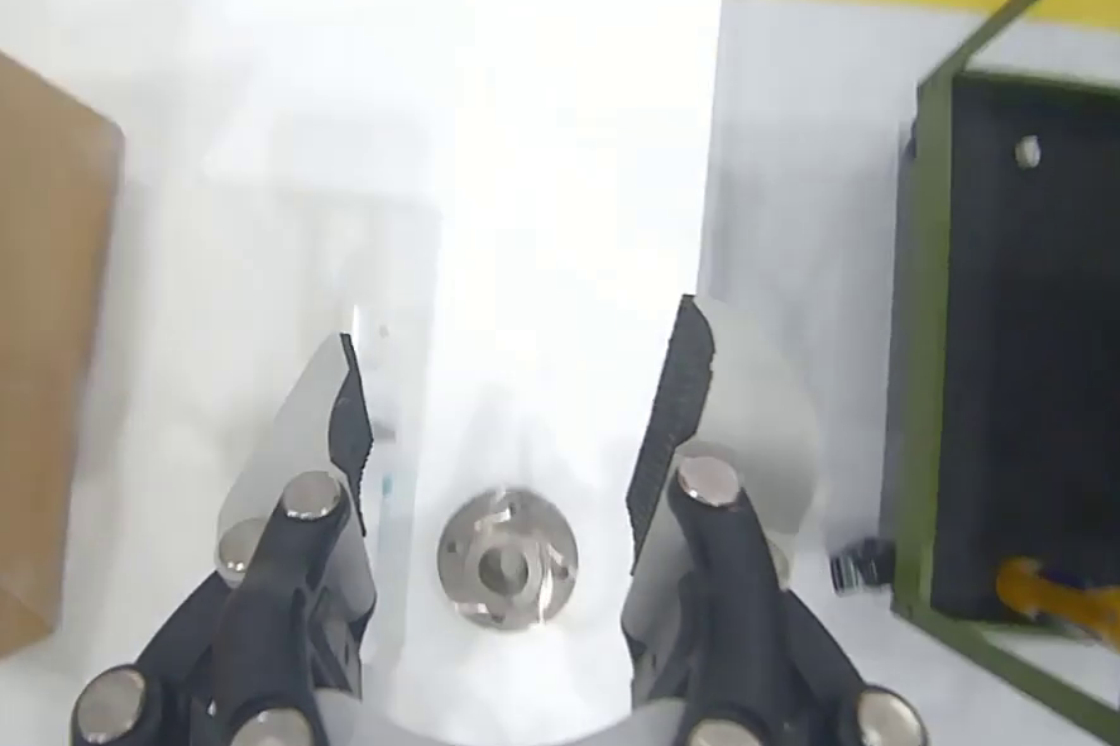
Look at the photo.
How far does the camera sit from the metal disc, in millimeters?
Depth: 243 mm.

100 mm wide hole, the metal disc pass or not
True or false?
true

